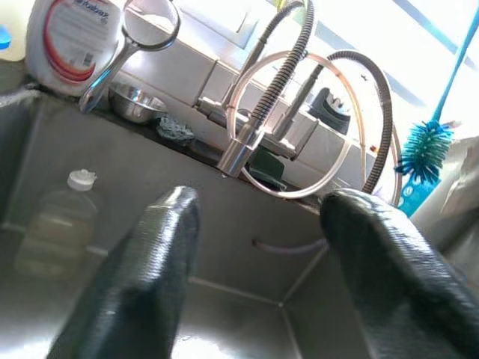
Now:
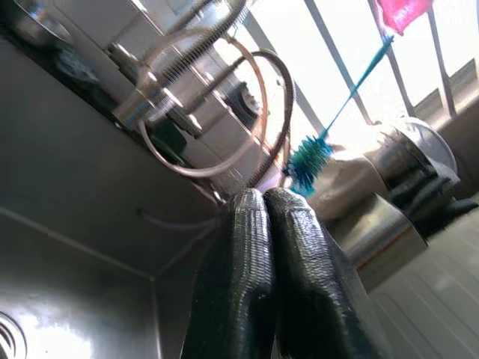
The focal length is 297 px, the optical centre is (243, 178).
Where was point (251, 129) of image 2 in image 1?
[346, 133]
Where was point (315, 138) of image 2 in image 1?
[425, 123]
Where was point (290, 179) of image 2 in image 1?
[406, 176]
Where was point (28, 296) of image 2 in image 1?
[182, 339]
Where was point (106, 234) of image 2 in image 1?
[231, 269]
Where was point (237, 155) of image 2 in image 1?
[338, 164]
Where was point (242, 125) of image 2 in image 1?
[336, 132]
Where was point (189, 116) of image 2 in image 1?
[281, 141]
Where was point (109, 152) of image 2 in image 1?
[217, 195]
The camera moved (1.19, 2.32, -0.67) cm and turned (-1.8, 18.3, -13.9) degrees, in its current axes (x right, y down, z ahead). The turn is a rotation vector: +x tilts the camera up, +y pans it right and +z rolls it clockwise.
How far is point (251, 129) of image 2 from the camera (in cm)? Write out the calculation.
In image 1: (346, 133)
Lens distortion: small
With the camera's turn undone = (346, 133) rotated by (1.8, -18.3, 13.9) degrees = (257, 140)
Disparity in y = 140 - 129 = 11 px
Pixels from centre = 140 - 178 = -38 px
Depth = (focal length · move down - pixels from centre · move ahead) / disparity = (297 · 2.32 - (-38) · (-0.67)) / 11 = (689.04 - 25.46) / 11 = 663.58 / 11 = 60.3 cm
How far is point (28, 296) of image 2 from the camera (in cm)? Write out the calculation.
In image 1: (182, 339)
Lens distortion: small
With the camera's turn undone = (182, 339) rotated by (1.8, -18.3, 13.9) degrees = (32, 316)
Disparity in y = 316 - 296 = 20 px
Pixels from centre = 316 - 178 = 138 px
Depth = (focal length · move down - pixels from centre · move ahead) / disparity = (297 · 2.32 - 138 · (-0.67)) / 20 = (689.04 - (-92.46)) / 20 = 781.5 / 20 = 39.1 cm
